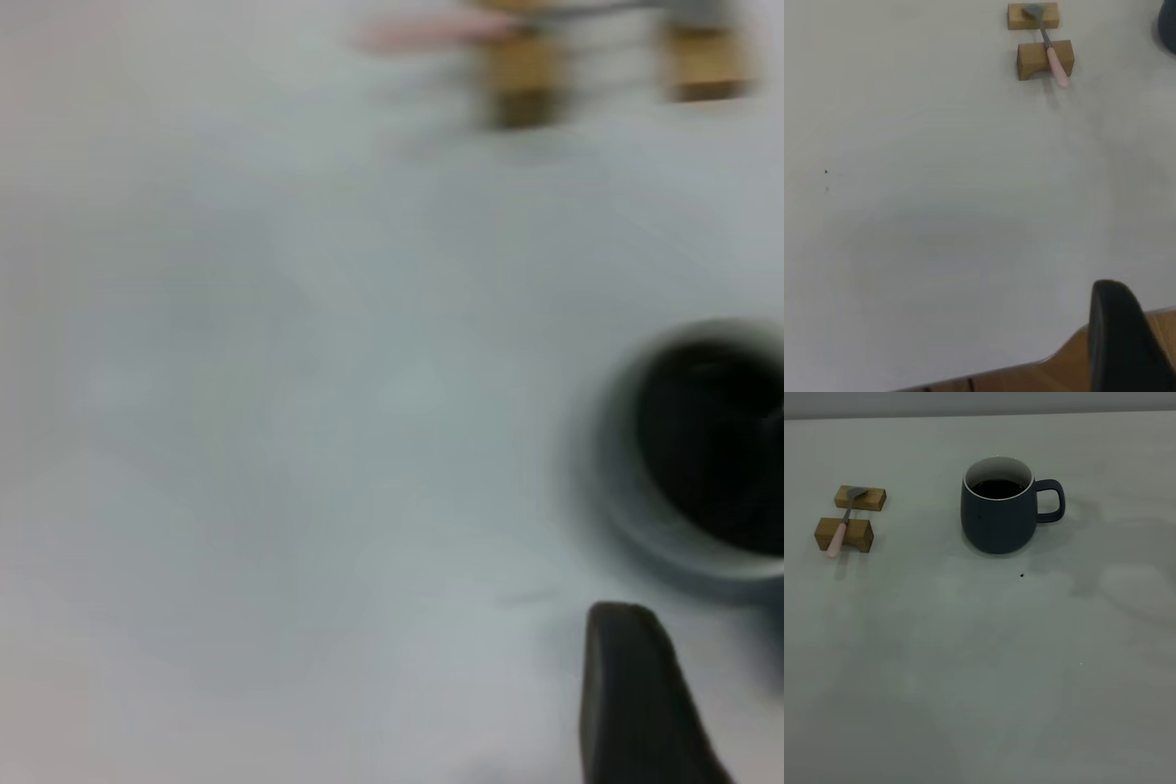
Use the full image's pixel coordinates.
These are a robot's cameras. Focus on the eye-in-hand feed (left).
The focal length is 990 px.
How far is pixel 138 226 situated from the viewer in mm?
433

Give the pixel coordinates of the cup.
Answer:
(647, 508)

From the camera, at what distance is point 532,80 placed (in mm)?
429

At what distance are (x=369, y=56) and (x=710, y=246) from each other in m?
0.17

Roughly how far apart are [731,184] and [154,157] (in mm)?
248

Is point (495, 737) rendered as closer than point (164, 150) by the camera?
Yes

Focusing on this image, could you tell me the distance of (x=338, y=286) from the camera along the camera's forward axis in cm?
42.0

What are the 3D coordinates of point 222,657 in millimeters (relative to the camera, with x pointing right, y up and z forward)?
(-67, -105, 392)

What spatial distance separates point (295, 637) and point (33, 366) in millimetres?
158

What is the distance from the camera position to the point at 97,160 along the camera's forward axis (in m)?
0.44

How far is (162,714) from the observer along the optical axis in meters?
0.39

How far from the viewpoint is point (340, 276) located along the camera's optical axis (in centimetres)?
42.1

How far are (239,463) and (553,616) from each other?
5.49 inches

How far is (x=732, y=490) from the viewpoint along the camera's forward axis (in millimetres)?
377

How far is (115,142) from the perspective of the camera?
443 millimetres

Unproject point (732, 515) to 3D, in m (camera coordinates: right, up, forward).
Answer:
(0.128, -0.046, 0.374)
